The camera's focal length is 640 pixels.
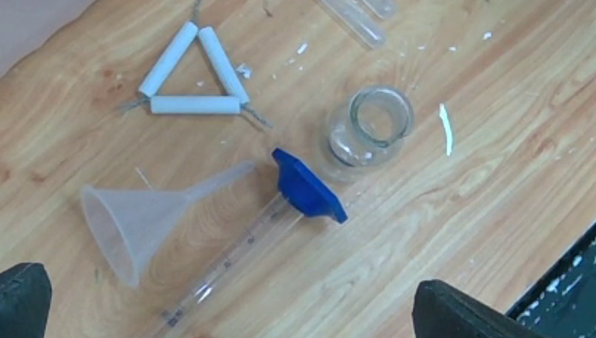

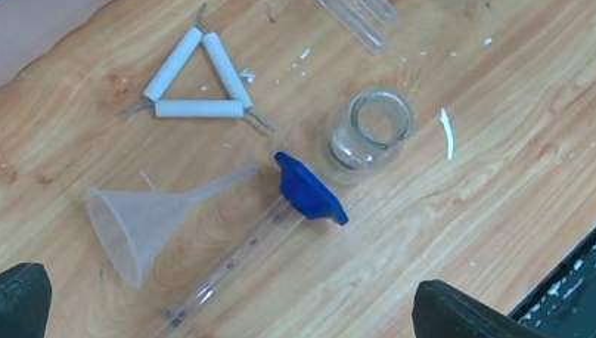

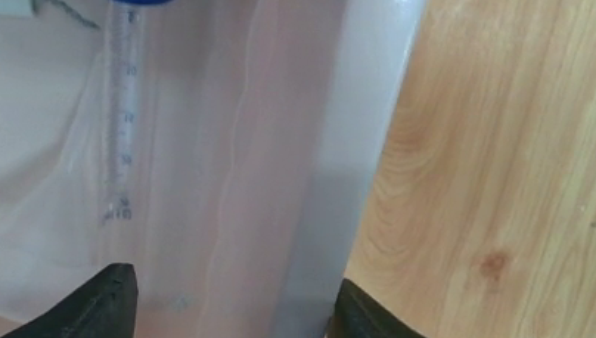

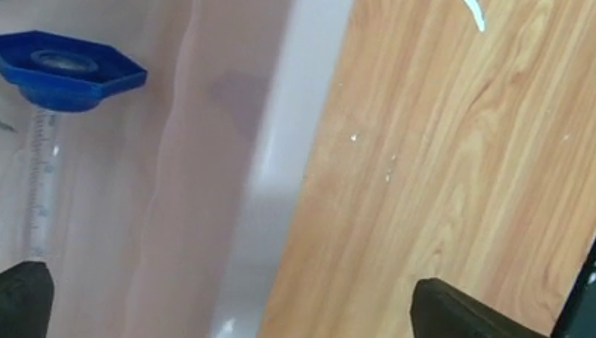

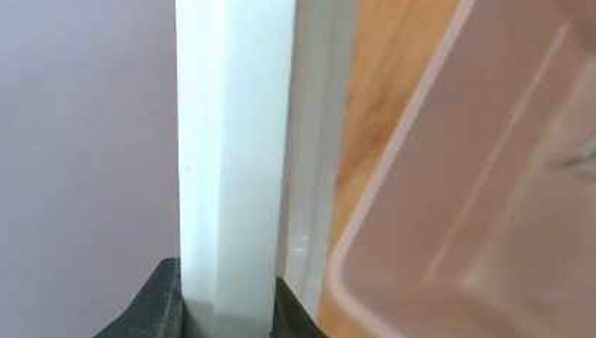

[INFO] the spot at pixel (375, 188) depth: 45.1 centimetres.
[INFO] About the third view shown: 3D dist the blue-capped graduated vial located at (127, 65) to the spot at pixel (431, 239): 15.3 centimetres.
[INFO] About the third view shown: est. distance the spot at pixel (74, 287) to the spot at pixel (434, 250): 16.6 centimetres.
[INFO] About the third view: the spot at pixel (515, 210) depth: 28.8 centimetres.
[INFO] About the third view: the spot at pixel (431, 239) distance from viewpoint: 29.3 centimetres.
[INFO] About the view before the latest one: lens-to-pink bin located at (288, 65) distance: 11.8 centimetres.
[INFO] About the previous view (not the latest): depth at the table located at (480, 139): 30.0 centimetres.
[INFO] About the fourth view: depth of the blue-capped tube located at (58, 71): 20.8 centimetres.
